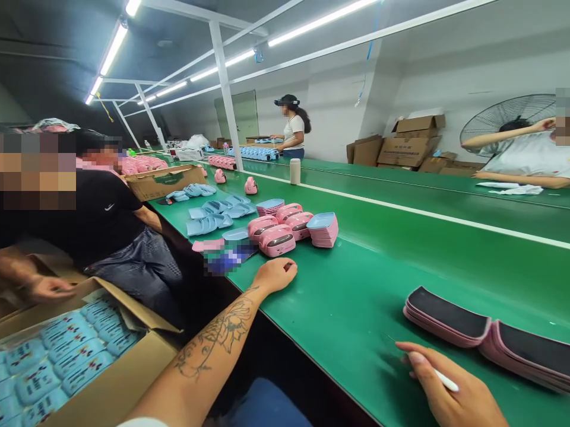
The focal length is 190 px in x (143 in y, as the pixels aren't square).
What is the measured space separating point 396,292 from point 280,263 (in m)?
0.291

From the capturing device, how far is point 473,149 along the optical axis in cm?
129.1

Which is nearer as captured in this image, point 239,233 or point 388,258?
point 388,258

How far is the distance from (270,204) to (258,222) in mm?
155

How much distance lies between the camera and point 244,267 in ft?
1.797

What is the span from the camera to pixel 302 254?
0.593 m

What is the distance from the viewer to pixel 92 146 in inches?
39.71

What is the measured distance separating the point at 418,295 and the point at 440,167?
3.099 metres

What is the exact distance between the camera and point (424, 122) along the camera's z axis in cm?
232.3

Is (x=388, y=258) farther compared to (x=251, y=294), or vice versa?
(x=388, y=258)

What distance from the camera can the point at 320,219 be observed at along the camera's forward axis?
586 millimetres

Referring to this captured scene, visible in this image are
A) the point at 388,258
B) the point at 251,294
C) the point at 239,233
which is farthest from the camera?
the point at 239,233

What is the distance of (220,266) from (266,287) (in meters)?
0.175

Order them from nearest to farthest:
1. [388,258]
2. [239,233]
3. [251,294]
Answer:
[251,294] < [388,258] < [239,233]

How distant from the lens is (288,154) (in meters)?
2.124

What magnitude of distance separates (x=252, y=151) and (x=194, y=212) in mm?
1406

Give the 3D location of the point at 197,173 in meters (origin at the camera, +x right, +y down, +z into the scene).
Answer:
(-0.543, -0.322, 1.097)

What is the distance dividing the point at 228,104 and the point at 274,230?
49.96 inches

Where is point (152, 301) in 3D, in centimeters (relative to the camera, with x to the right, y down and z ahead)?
(-54.3, 47.8, 70.7)

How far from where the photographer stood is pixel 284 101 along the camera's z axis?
1791 mm

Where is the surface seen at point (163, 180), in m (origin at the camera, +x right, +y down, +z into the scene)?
(-0.682, -0.243, 0.981)

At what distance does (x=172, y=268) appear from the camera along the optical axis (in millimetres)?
788
